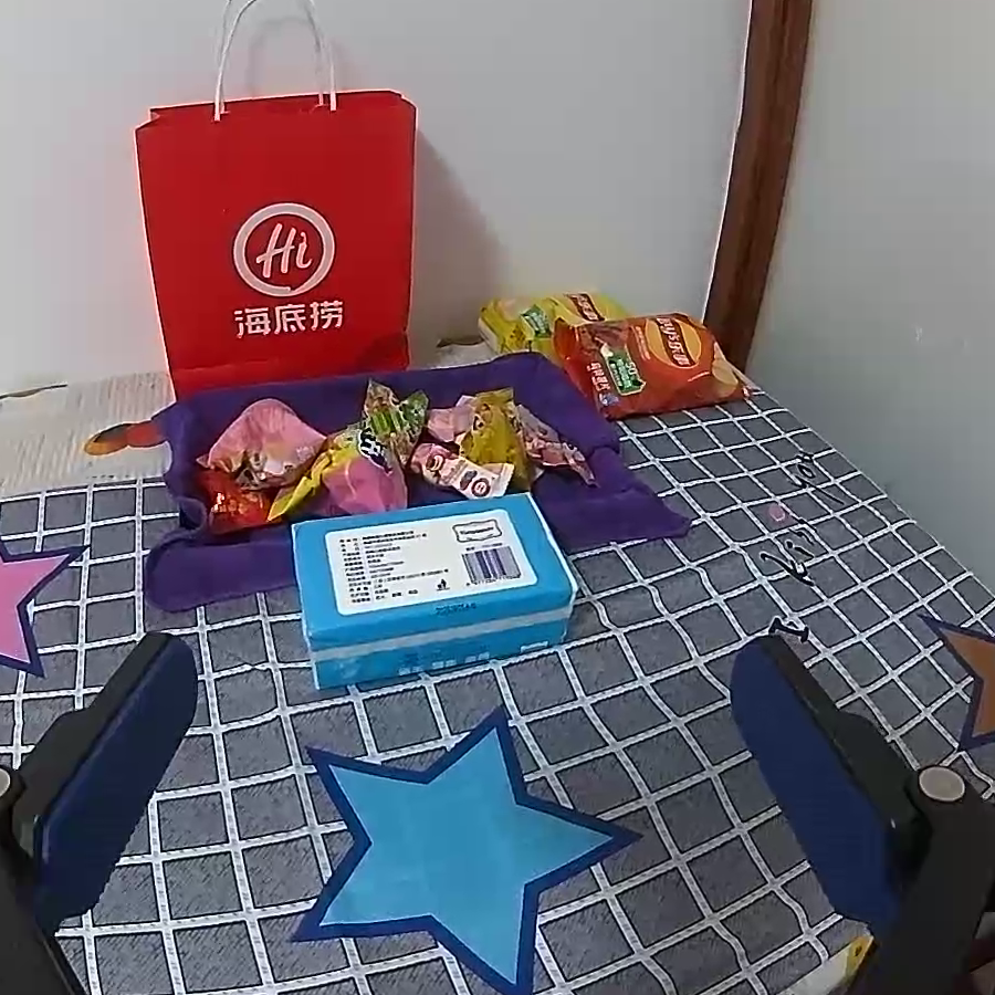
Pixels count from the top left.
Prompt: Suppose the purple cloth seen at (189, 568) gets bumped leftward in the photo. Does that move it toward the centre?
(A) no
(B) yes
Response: A

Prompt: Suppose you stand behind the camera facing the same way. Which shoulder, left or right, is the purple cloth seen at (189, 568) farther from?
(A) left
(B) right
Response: B

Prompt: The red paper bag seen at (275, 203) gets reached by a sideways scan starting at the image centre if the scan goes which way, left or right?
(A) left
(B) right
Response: A

